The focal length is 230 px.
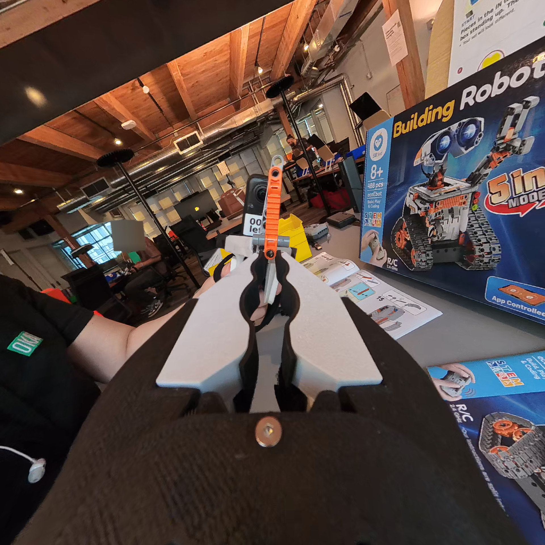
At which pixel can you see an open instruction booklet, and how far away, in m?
[368,295], 0.365 m

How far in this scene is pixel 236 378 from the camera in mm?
70

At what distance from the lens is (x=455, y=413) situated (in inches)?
7.18

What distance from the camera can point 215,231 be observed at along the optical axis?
1877 millimetres

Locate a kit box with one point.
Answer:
[457, 200]

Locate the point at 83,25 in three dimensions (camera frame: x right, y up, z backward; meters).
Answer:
(-1.746, 2.285, -2.117)

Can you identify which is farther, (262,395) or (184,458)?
(262,395)

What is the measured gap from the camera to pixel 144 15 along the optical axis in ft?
7.106

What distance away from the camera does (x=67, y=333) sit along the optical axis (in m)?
0.358

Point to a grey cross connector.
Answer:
(280, 241)

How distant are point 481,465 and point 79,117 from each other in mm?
6185

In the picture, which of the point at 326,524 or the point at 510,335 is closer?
the point at 326,524

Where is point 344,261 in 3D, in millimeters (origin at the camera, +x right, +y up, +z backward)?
(151, 23, -481)

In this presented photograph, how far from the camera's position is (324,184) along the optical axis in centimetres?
394.1

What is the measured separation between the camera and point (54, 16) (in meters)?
2.056

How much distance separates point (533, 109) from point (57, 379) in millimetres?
585

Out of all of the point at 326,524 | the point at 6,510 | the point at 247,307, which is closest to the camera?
the point at 326,524

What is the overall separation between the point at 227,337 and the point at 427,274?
307 millimetres

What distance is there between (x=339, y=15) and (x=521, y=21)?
16.562 ft

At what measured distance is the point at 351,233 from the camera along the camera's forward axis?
0.652 meters
